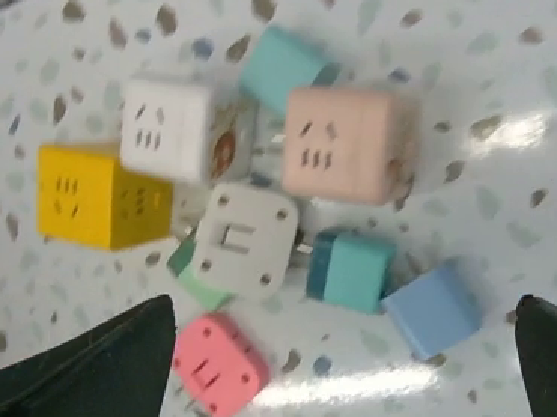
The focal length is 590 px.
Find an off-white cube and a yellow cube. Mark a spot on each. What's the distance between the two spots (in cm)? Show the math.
Off-white cube: pixel (247, 238), depth ~ 35.3 cm
Yellow cube: pixel (104, 194), depth ~ 34.7 cm
Gap in the image plane ~ 8.7 cm
Depth gap = 35.3 - 34.7 = 0.6 cm
Straight-line distance = sqrt(gap in the image plane**2 + depth gap**2) = sqrt(8.7**2 + 0.6**2) = 8.7 cm
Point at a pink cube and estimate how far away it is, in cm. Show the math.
Position in the image: (217, 366)
Edges: (183, 327), (250, 401)
Size in pixels = sqrt((250 - 183)**2 + (401 - 327)**2) = 100 px
Actual size ~ 6.6 cm
Depth = focal length * actual size / size in pixels = 590 * 6.6 / 100 = 38.9 cm
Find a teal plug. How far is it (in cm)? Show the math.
Position in the image: (350, 270)
Edges: (311, 260), (387, 279)
Size in pixels = sqrt((387 - 311)**2 + (279 - 260)**2) = 78 px
Actual size ~ 4.6 cm
Depth = focal length * actual size / size in pixels = 590 * 4.6 / 78 = 34.8 cm
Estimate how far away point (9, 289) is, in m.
0.470
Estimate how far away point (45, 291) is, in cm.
45.7
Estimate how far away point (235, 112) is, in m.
0.344
